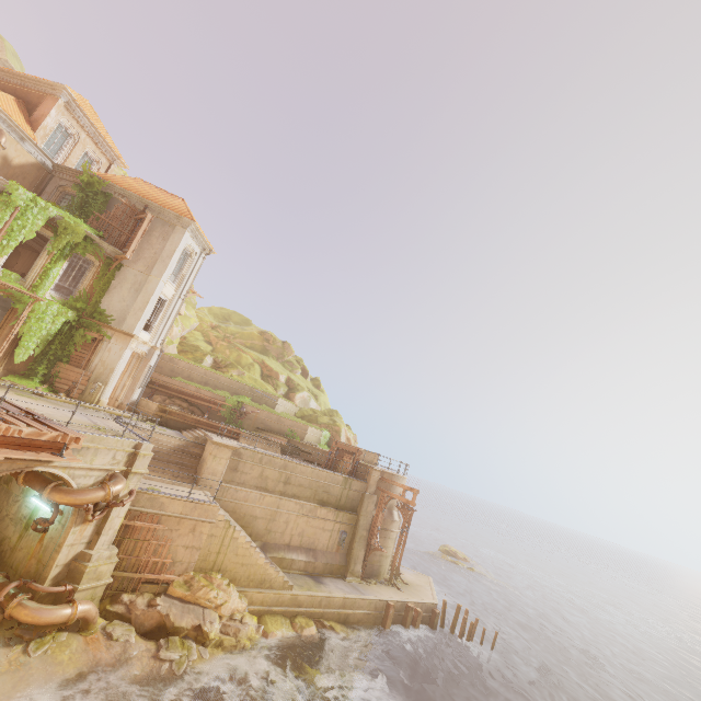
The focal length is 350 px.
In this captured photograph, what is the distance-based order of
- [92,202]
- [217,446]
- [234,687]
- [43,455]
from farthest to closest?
1. [92,202]
2. [217,446]
3. [234,687]
4. [43,455]

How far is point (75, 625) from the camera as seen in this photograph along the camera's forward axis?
1226 cm

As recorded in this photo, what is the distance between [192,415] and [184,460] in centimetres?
539

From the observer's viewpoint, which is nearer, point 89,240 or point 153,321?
point 89,240

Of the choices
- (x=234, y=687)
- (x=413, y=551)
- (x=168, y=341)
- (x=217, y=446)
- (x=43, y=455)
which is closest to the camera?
(x=43, y=455)

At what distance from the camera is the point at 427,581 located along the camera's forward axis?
28000 mm

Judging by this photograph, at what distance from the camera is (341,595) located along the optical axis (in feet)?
64.4

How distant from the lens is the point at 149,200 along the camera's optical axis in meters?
22.5

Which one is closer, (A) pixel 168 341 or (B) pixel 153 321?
(B) pixel 153 321

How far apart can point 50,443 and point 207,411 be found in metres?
15.7

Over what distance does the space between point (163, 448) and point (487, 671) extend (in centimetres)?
2407

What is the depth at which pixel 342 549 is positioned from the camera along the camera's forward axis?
22.5 m

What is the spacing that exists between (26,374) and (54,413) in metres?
7.63

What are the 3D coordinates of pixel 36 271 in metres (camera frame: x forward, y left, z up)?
(18.91, 16.93, 4.28)

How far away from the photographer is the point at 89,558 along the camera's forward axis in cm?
1257

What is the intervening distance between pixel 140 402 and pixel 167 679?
51.6 feet

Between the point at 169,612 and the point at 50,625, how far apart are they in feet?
12.9

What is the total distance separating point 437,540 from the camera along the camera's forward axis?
64062 millimetres

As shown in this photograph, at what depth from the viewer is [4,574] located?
39.4ft

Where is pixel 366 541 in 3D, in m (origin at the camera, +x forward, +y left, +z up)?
(23.55, -1.07, -12.84)

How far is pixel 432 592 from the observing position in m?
25.6

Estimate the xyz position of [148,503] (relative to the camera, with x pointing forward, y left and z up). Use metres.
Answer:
(14.68, 8.46, -6.40)

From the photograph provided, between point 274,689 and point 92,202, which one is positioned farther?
point 92,202
